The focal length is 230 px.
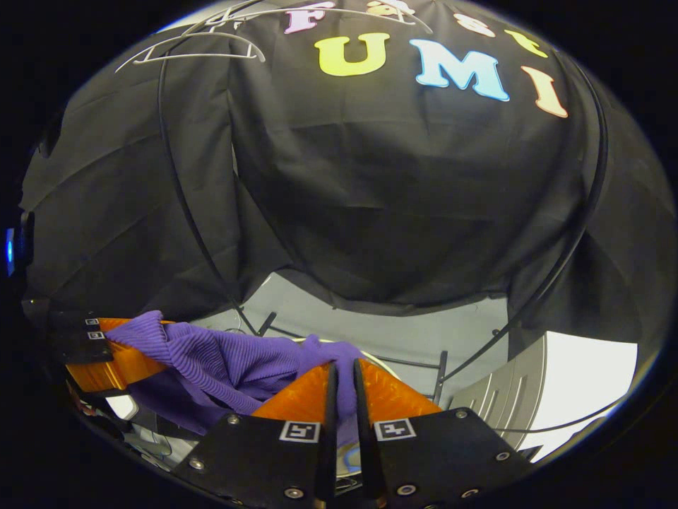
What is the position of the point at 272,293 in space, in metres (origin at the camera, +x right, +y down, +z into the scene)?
(-0.438, 0.290, 1.425)

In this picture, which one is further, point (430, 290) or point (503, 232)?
point (430, 290)

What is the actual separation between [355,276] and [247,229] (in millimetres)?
674

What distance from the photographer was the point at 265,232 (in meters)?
1.247

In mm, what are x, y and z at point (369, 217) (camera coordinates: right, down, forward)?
(113, -156, 824)

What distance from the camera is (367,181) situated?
75.0cm

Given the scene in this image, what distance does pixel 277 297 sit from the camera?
4.608 ft

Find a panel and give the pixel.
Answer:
(586, 374)

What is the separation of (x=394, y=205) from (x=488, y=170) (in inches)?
14.62

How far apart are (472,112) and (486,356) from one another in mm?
1315

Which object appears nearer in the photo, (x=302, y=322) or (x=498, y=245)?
(x=498, y=245)

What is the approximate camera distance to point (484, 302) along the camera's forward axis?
121.0cm

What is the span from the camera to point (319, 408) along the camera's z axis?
0.266 ft

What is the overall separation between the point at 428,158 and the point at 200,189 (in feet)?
3.098

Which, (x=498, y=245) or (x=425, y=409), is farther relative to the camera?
(x=498, y=245)

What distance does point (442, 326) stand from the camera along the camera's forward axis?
1155 mm

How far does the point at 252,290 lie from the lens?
4.628 feet

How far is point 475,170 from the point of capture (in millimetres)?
602
